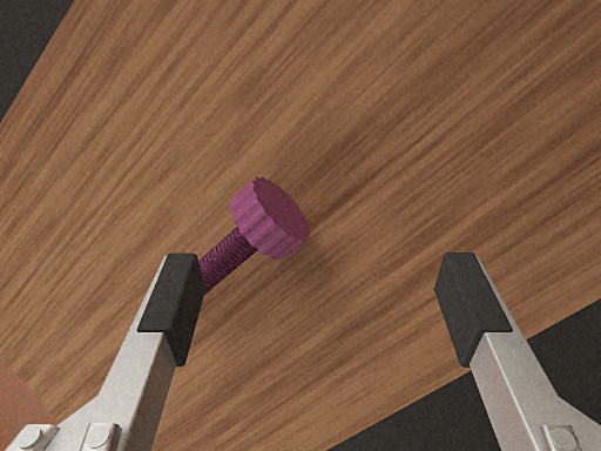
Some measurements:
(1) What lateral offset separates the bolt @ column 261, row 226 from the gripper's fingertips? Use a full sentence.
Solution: Compared with the fingertips, the bolt @ column 261, row 226 sits off to the side by 2.9 cm left.
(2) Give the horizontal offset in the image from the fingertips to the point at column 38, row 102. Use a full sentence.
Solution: The off-center distance of the point at column 38, row 102 from the gripper centerline is 20.3 cm left.
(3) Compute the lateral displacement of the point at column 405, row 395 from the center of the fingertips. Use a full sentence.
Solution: The lateral move that lines the hand up with the point at column 405, row 395 is 6.4 cm right.
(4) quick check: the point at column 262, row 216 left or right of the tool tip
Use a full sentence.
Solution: Relative to the end effector, the point at column 262, row 216 falls on the left.
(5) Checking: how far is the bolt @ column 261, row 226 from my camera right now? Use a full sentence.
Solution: The bolt @ column 261, row 226 appears at a camera distance of 20.8 cm.
